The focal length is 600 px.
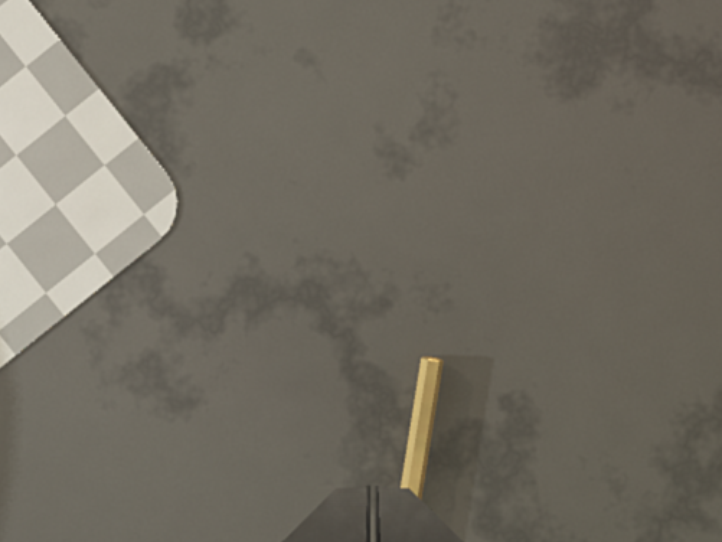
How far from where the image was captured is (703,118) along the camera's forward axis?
144mm

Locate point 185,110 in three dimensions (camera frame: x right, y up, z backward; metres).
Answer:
(-0.043, 0.039, -0.145)

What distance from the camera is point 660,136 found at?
144 millimetres

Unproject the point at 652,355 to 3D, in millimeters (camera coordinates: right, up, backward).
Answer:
(71, -20, -144)

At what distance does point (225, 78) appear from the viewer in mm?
145

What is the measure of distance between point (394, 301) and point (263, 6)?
0.078m

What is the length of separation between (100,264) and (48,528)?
66 mm

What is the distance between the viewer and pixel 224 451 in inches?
5.72

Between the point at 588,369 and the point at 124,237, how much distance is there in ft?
0.383

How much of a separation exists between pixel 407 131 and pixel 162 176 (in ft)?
0.197

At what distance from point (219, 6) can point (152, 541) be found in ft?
0.429

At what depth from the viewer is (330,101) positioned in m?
0.144

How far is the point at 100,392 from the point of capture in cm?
14.5

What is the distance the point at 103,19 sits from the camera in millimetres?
145

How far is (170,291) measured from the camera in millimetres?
145

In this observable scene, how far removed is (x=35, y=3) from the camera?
0.145m

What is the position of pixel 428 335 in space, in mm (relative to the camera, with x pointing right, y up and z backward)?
(16, -16, -145)

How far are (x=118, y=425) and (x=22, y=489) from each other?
0.028 metres
